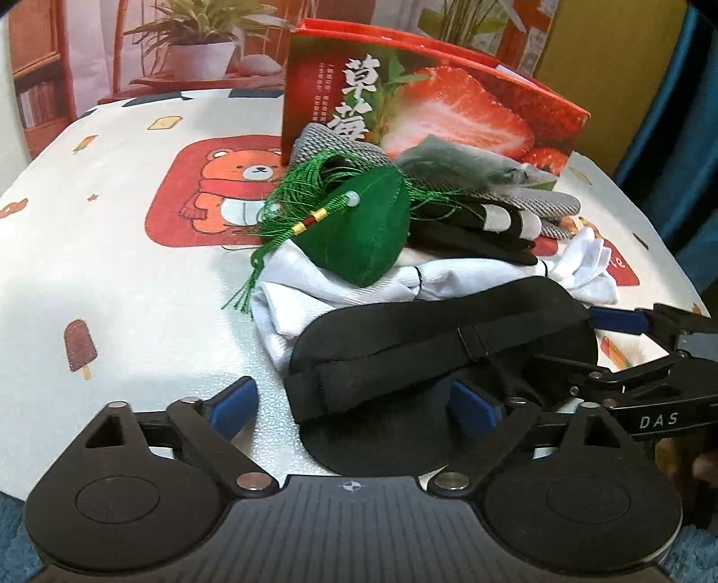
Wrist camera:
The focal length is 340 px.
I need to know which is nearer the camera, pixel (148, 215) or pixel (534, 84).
pixel (148, 215)
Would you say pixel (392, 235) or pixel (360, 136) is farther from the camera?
pixel (360, 136)
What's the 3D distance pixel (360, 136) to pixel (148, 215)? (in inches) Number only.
7.3
